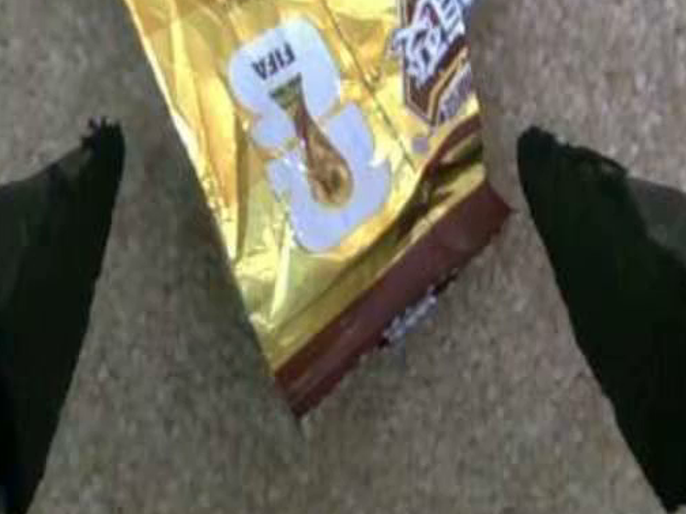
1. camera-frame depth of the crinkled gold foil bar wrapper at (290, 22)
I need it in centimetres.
Depth: 11.3 centimetres.
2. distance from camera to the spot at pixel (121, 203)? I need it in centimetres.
Depth: 12.6 centimetres.
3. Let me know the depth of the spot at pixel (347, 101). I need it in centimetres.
Looks like 11.5 centimetres.
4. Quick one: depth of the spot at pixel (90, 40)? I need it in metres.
I'd estimate 0.122 metres.
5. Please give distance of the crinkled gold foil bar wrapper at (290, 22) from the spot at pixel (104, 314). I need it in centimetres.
The distance is about 5.6 centimetres.
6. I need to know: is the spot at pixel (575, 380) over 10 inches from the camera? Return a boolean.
false
